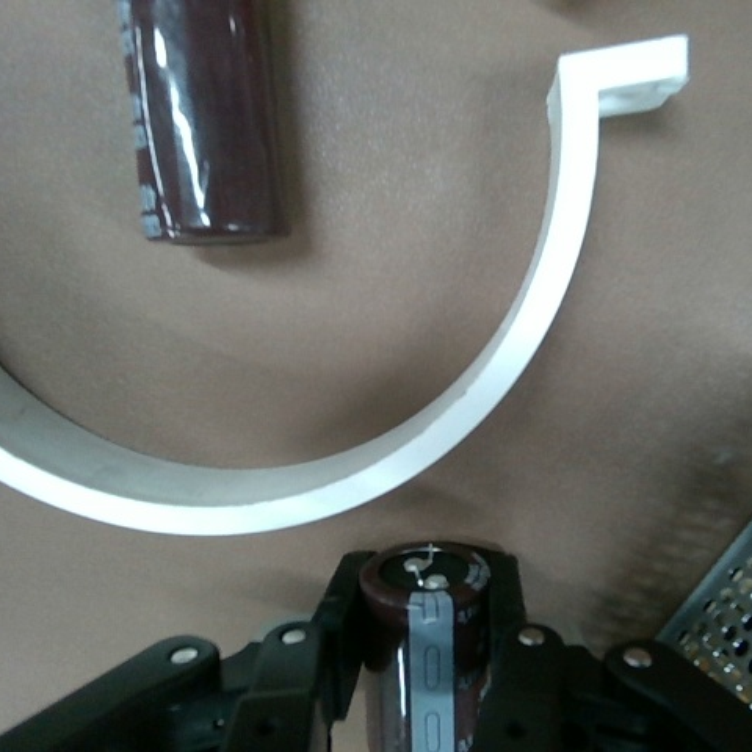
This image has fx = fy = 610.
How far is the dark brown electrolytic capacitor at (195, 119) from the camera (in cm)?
11.1
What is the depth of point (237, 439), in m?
0.15
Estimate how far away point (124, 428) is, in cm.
15.0
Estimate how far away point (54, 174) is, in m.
0.14
